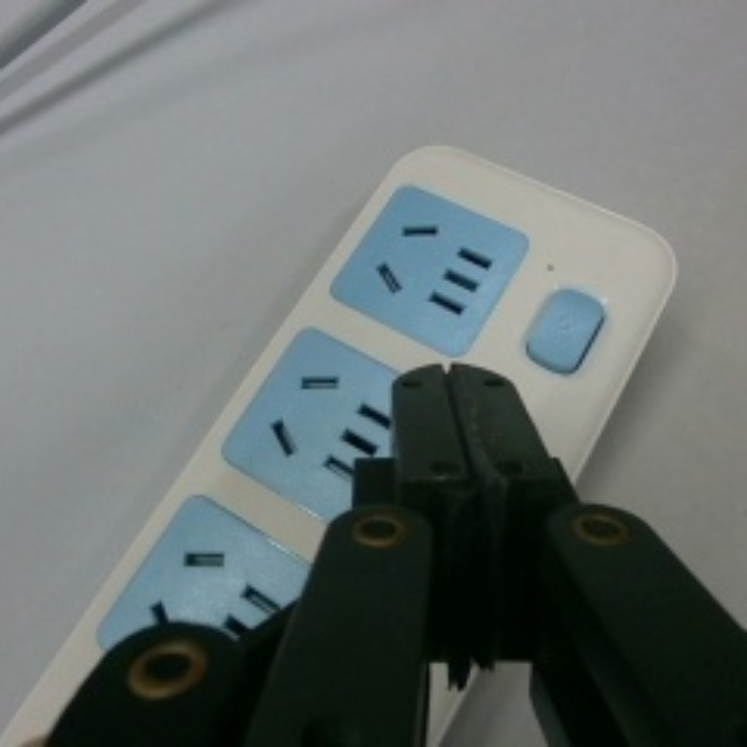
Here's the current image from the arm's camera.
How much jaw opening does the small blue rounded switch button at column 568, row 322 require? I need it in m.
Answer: 0.012 m
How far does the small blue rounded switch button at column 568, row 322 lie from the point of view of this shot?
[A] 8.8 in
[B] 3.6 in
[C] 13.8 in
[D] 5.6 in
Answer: [D]
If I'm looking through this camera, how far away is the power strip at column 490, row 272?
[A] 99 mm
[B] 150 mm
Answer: [B]
